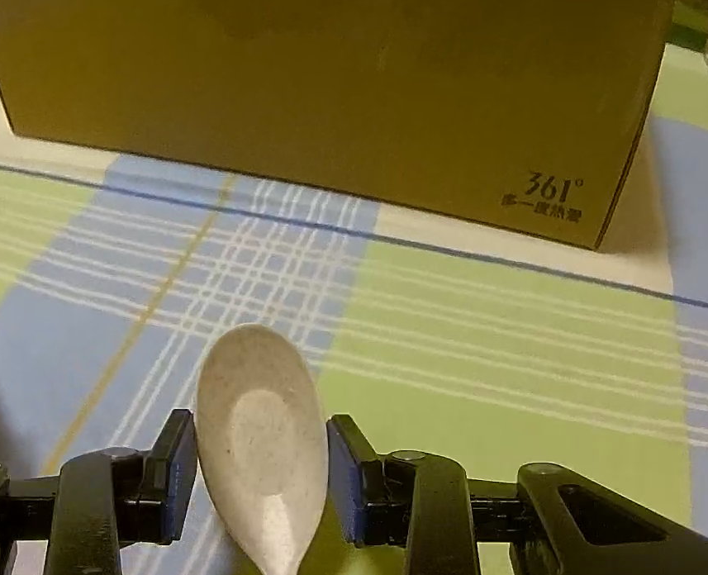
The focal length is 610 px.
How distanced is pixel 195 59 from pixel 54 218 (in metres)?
0.10

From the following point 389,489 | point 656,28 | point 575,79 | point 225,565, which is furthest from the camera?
point 575,79

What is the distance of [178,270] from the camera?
258mm

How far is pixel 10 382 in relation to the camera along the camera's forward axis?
21.0cm

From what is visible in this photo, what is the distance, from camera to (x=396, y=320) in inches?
9.62

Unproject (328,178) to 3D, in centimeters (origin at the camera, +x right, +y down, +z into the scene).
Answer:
(-1.2, -5.1, 28.8)

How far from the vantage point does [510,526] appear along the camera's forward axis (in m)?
0.09

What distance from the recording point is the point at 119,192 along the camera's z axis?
292mm

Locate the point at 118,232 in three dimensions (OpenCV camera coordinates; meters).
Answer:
(-0.108, -0.026, 0.272)

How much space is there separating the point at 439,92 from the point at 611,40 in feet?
0.24

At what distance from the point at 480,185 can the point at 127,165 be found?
180mm

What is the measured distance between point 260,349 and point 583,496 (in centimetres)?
8.9

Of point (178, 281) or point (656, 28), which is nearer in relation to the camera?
point (656, 28)

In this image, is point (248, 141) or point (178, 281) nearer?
point (178, 281)

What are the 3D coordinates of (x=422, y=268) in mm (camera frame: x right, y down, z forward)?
(29, -8, 264)

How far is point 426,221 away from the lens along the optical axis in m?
0.28

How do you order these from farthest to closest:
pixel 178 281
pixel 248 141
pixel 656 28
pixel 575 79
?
1. pixel 248 141
2. pixel 178 281
3. pixel 575 79
4. pixel 656 28

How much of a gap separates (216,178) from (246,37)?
8.1cm

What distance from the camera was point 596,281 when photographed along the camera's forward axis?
0.26 meters

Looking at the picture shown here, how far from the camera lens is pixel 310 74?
0.25 meters

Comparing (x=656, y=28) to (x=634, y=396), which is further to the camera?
(x=634, y=396)

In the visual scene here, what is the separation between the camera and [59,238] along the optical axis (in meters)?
0.27

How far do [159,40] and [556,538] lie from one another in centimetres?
25.6
